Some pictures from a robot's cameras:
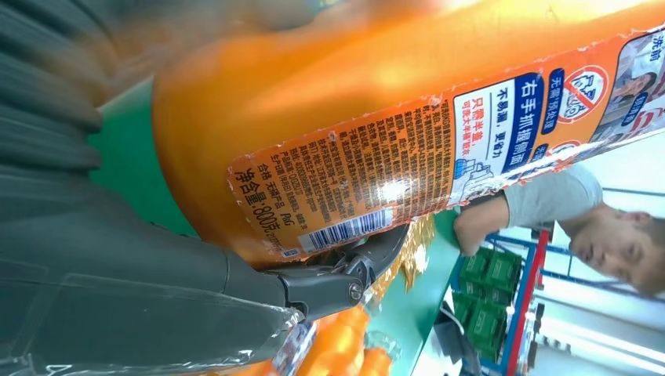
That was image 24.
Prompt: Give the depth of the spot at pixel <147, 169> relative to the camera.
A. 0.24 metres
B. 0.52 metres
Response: A

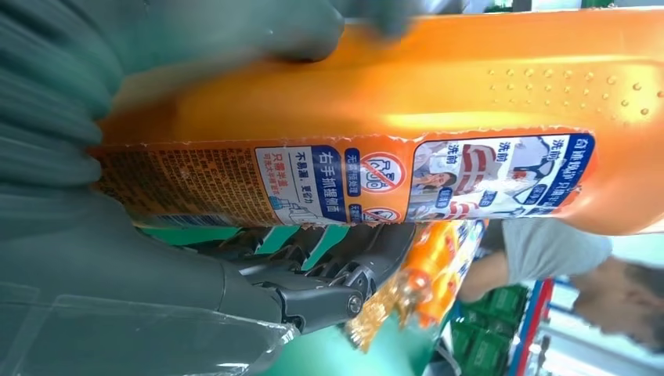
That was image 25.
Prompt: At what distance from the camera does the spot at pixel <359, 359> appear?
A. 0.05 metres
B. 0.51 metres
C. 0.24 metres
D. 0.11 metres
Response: B

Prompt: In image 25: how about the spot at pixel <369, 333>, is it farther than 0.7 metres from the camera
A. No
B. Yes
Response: A

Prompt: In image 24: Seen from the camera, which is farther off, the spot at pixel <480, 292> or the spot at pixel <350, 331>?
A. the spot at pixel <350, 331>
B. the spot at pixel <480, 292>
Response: B

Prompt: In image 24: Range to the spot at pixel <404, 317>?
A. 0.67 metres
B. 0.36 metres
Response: A

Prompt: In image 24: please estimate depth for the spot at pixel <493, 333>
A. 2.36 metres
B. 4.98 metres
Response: A

